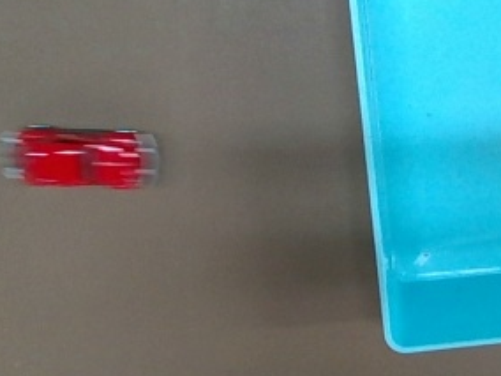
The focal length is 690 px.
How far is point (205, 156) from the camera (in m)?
0.542
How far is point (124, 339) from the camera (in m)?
0.576
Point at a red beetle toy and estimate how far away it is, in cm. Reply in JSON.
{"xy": [43, 156], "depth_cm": 53.0}
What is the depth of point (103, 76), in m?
0.532
